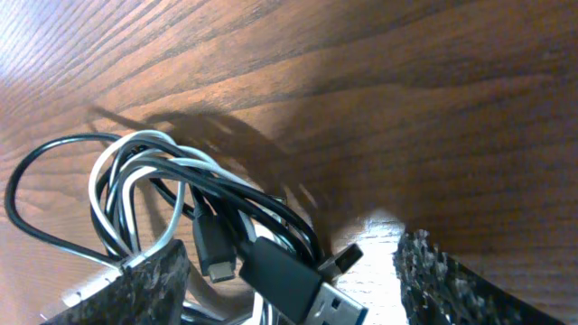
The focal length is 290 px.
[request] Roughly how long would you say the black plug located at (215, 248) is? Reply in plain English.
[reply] Probably 3.4 centimeters.
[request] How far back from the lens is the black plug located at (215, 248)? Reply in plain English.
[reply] Looks like 10.3 centimeters.
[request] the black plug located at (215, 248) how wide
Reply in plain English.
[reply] That'd be about 1.2 centimeters.
